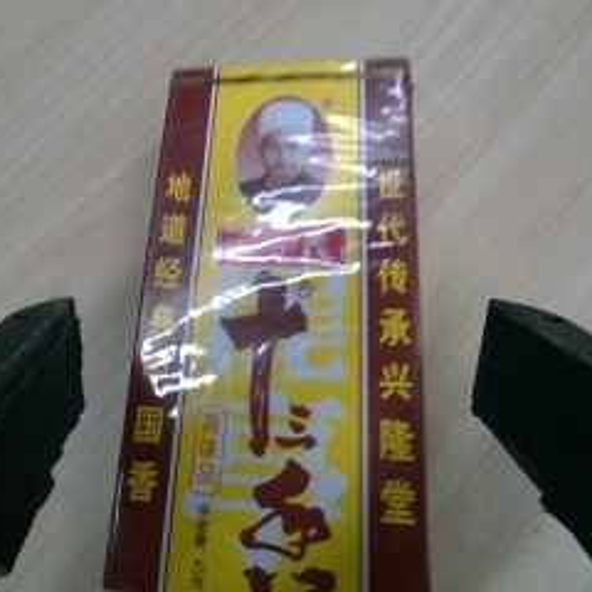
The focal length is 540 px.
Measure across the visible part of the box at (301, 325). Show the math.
Actual span ≈ 5.6 cm
Endpoints: (139, 325), (418, 325)
Apparent span = 418 - 139 = 279 px
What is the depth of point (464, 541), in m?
0.115
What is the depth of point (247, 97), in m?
0.124
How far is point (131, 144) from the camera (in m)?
0.163
